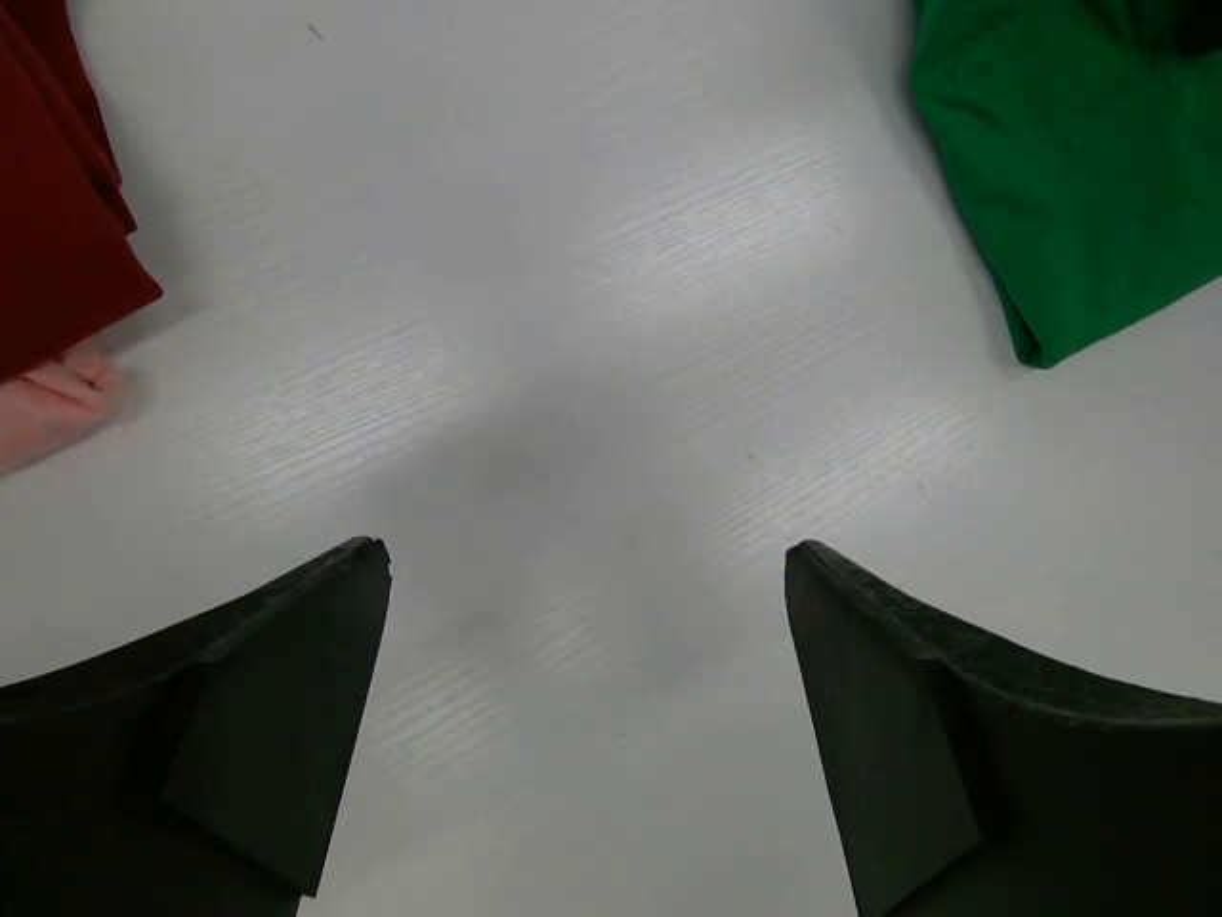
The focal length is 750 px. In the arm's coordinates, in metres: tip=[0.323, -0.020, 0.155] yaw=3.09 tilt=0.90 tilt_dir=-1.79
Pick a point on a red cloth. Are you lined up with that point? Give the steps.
Red cloth: pixel (73, 277)
Going straight down, the gripper lands at: (529, 508)
Gap right in the picture: about -0.137 m
Gap up in the picture: about 0.074 m
Picture right, in the arm's axes = (cos(yaw), sin(yaw)) = (cos(3.09), sin(3.09)) = (-0.999, 0.052)
Picture up, in the arm's axes = (-sin(yaw), cos(yaw)) = (-0.052, -0.999)
Move = gap right * picture right + gap up * picture up = -0.137 * (-0.999, 0.052) + 0.074 * (-0.052, -0.999) = (0.133, -0.081) m
Goal = tip + move = (0.323, -0.020) + (0.133, -0.081) = (0.456, -0.101) m
Length of the move = sqrt(0.133^2 + (-0.081)^2) = 0.156 m
Lined up (within 0.02 m)? 0.156 >= 0.02, so no
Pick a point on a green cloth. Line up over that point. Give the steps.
Green cloth: pixel (1072, 113)
Going straight down, the gripper lands at: (529, 508)
Gap right in the picture: about 0.232 m
Gap up in the picture: about 0.165 m
Picture right, in the arm's axes = (cos(yaw), sin(yaw)) = (cos(3.09), sin(3.09)) = (-0.999, 0.052)
Picture up, in the arm's axes = (-sin(yaw), cos(yaw)) = (-0.052, -0.999)
Move = gap right * picture right + gap up * picture up = 0.232 * (-0.999, 0.052) + 0.165 * (-0.052, -0.999) = (-0.240, -0.153) m
Goal = tip + move = (0.323, -0.020) + (-0.240, -0.153) = (0.083, -0.173) m
Length of the move = sqrt((-0.240)^2 + (-0.153)^2) = 0.285 m
Lined up before moving (within 0.02 m)? 0.285 >= 0.02, so no
